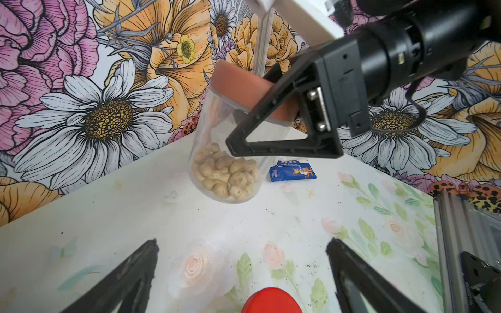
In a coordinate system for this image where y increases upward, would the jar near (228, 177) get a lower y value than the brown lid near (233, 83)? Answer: yes
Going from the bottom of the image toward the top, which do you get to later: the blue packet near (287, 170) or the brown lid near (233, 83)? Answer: the brown lid
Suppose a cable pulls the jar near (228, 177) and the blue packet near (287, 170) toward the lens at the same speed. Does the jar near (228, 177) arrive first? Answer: yes
